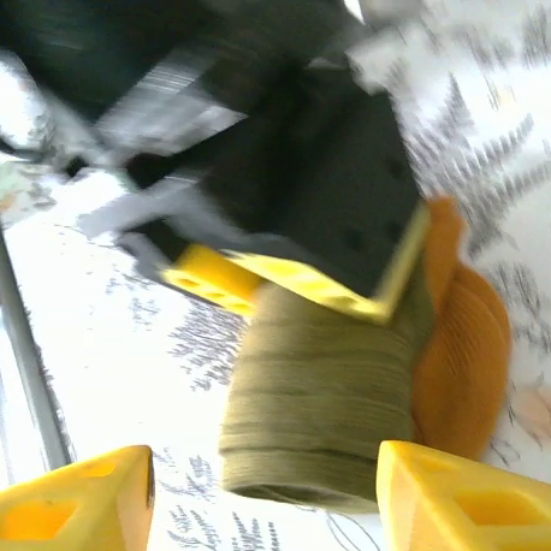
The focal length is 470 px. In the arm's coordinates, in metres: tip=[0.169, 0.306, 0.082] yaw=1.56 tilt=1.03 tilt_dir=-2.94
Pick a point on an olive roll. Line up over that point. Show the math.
Olive roll: at (324, 398)
Spot straight below the gripper: (304, 487)
Offset right in the picture: about 0.007 m
Offset up in the picture: about 0.021 m
Picture right, in the arm's axes = (cos(yaw), sin(yaw)) = (cos(1.56), sin(1.56)) = (0.011, 1.000)
Picture up, in the arm's axes = (-sin(yaw), cos(yaw)) = (-1.000, 0.011)
Move = offset right * picture right + offset up * picture up = 0.007 * (0.011, 1.000) + 0.021 * (-1.000, 0.011) = (-0.021, 0.007) m
New position = tip + move = (0.169, 0.306) + (-0.021, 0.007) = (0.148, 0.313) m
Distance to move = sqrt((-0.021)^2 + 0.007^2) = 0.022 m
Lined up before the move (within 0.02 m)? 0.022 >= 0.02, so no
